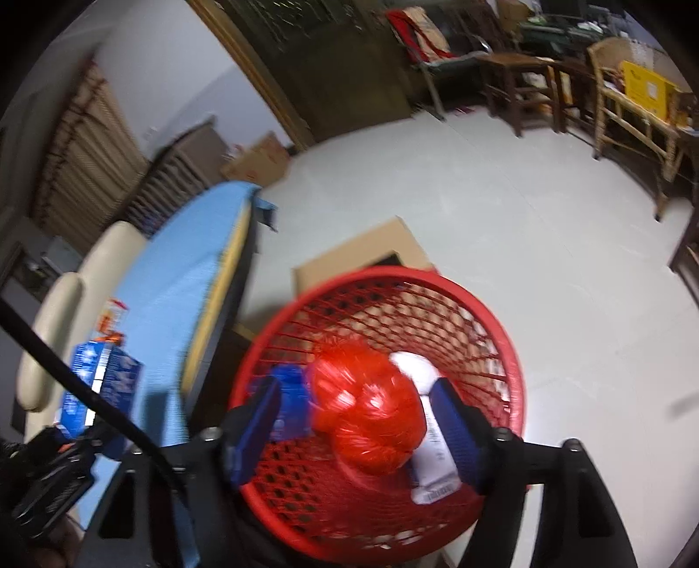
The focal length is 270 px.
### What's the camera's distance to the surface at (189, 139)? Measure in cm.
around 154.8 cm

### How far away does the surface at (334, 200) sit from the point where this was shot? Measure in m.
around 1.467 m

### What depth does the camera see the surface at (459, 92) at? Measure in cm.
around 164.8 cm

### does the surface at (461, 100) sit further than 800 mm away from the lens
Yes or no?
yes

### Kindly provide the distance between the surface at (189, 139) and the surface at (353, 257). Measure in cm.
around 214.6 cm

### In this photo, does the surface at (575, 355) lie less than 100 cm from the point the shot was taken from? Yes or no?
yes

